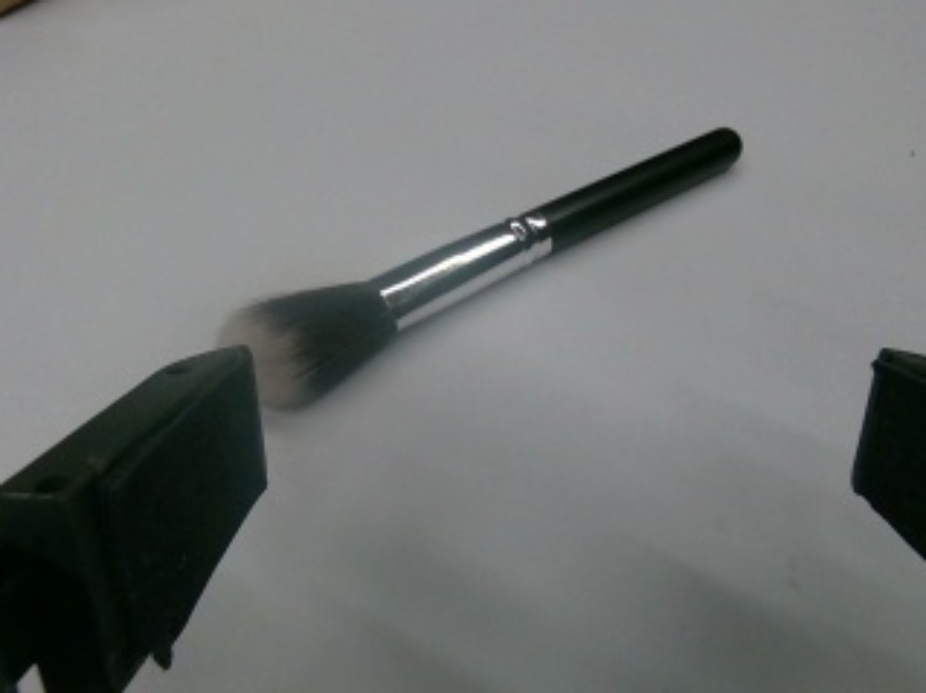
I'd like to know the width of the silver ferrule at pixel (422,285).
Answer: around 0.012 meters
depth from camera for the makeup brush at pixel (312,332)
Answer: around 0.127 meters
depth of the silver ferrule at pixel (422,285)
Answer: around 0.140 meters
